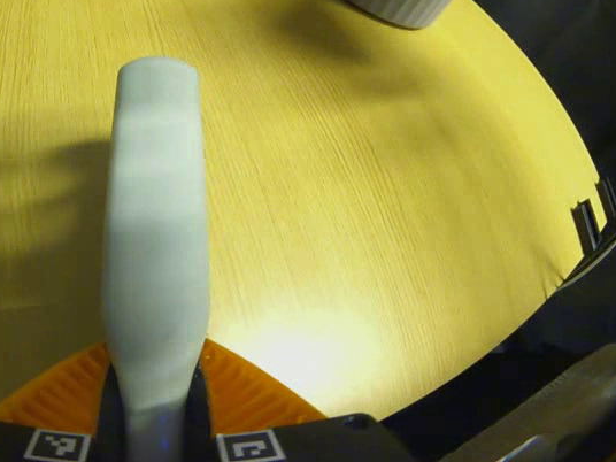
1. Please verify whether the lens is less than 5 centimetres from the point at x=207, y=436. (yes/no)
No.
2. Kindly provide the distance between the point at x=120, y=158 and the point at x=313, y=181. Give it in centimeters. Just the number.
17.4
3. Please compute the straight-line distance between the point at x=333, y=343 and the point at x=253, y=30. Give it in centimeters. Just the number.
30.3
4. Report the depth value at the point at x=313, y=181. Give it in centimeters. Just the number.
26.7
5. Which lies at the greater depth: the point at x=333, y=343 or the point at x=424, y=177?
point at x=424, y=177
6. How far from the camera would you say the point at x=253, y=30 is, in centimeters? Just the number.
29.5
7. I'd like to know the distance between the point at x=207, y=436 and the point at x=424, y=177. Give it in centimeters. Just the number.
28.6
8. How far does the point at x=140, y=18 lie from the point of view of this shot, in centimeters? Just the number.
25.0
